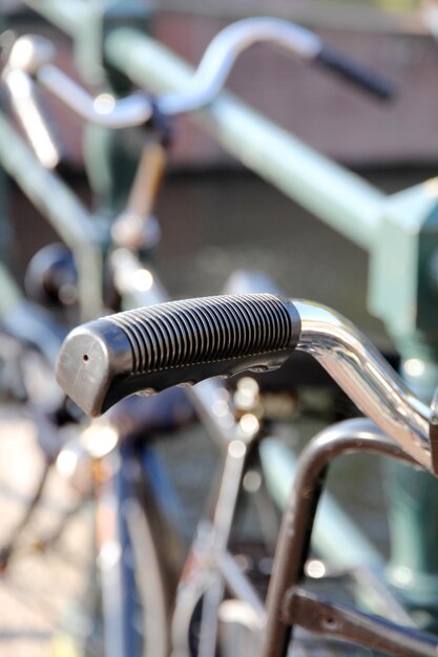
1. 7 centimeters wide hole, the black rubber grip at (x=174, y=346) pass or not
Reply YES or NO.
YES
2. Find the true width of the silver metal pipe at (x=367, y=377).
2 centimeters
